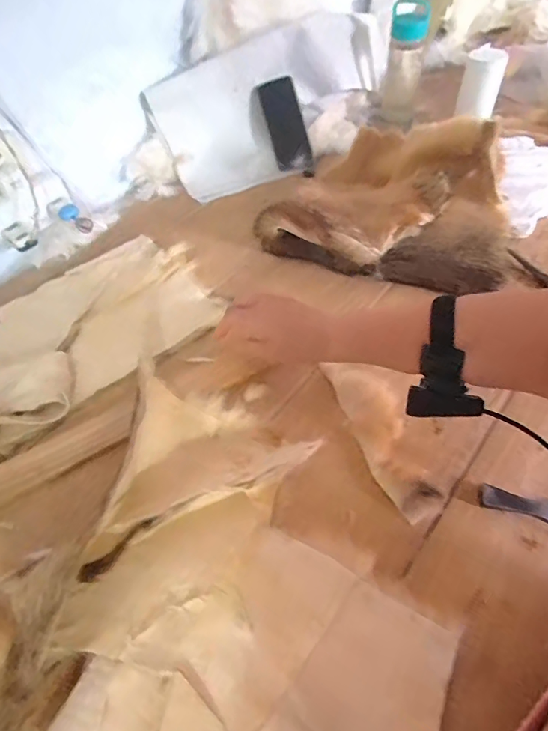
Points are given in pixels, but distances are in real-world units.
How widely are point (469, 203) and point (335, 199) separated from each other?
0.204 metres

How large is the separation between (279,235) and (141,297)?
0.231 meters

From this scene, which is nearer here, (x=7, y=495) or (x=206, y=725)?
(x=206, y=725)

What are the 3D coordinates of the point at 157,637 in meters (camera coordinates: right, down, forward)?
(-0.104, 0.242, 0.381)

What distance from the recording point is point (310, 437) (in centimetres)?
50.6

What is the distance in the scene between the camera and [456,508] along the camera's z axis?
17.71 inches

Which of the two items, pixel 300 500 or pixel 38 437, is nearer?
pixel 300 500

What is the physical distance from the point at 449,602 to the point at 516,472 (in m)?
0.163

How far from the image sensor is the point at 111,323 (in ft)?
2.058

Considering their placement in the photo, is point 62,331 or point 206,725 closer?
point 206,725

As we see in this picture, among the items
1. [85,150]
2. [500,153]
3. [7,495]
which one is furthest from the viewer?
[85,150]

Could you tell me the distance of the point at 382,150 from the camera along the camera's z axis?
2.261 ft

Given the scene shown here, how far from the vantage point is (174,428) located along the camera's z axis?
1.681ft

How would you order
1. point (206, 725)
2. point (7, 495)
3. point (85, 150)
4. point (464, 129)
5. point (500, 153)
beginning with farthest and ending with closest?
point (85, 150), point (500, 153), point (464, 129), point (7, 495), point (206, 725)

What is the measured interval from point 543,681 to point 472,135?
0.622 m

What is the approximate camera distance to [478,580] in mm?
405

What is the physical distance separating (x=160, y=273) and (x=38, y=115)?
327 mm

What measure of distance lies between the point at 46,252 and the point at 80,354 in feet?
0.790

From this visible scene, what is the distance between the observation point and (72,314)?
0.634 m

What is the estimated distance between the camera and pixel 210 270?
683mm

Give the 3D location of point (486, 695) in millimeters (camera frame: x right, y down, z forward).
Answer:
(178, 276, 358)

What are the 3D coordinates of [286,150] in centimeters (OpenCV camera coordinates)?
(2.4, -41.2, 81.8)

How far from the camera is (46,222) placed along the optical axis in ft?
2.288
